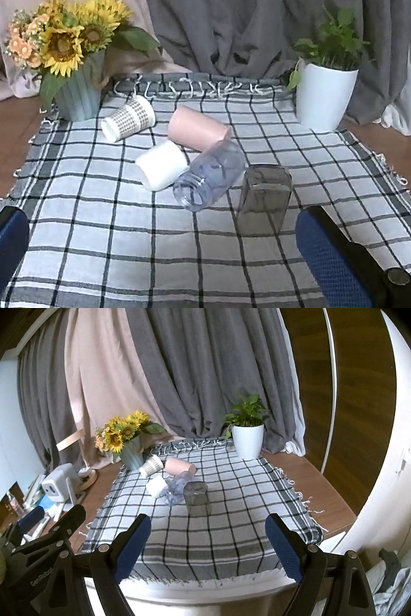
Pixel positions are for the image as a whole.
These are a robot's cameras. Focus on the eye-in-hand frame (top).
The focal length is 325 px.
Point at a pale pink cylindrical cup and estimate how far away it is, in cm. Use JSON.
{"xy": [197, 127], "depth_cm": 59.2}
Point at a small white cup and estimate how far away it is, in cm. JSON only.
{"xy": [161, 164], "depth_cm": 49.7}
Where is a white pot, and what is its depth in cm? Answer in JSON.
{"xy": [327, 86], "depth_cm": 61.3}
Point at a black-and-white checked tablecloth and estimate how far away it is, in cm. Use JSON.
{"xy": [166, 265], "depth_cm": 38.8}
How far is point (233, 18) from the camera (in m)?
0.751
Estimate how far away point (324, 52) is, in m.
0.621
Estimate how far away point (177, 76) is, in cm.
83.4
